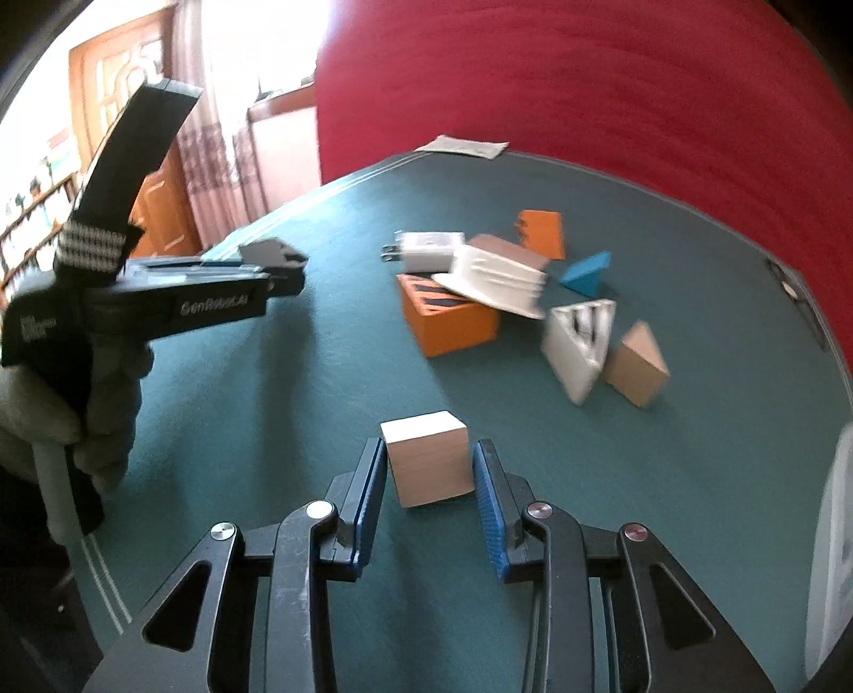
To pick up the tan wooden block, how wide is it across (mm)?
30
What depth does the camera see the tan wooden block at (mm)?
114
